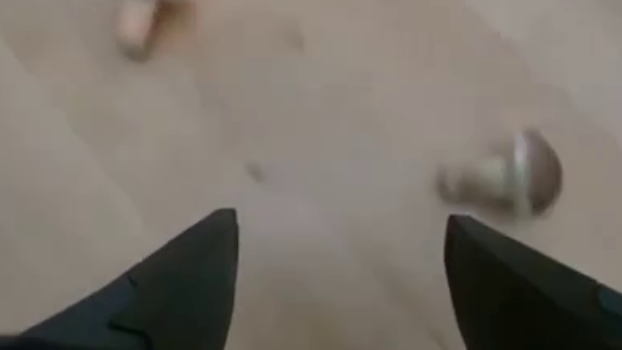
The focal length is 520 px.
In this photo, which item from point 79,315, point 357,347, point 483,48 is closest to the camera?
point 79,315

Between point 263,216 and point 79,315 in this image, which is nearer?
point 79,315

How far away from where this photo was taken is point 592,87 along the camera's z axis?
18.9 centimetres

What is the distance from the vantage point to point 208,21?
0.630 feet

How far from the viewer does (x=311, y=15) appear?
0.634ft

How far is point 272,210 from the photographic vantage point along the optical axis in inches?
7.04

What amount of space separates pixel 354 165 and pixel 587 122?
85 millimetres

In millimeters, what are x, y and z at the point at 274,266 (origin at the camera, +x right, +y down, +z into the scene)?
(-12, 30, 175)

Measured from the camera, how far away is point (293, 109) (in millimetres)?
186

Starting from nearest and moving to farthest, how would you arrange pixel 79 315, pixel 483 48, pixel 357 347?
pixel 79 315 < pixel 357 347 < pixel 483 48

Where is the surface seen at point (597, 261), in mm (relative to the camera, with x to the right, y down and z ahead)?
(96, 29, 177)

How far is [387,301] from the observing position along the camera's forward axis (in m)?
0.174

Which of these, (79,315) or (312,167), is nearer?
(79,315)

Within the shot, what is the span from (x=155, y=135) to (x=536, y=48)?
5.63 inches

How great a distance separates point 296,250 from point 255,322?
27 mm

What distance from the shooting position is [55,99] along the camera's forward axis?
0.185 m

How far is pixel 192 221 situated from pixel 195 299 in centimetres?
10.6

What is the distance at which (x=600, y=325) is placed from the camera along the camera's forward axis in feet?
0.212

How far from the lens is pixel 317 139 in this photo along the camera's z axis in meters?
0.184

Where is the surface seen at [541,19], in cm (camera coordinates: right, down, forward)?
(8.7, -5.9, 19.4)

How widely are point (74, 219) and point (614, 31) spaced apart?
208mm

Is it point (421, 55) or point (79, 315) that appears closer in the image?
point (79, 315)

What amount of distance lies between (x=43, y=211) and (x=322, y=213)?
9.6cm
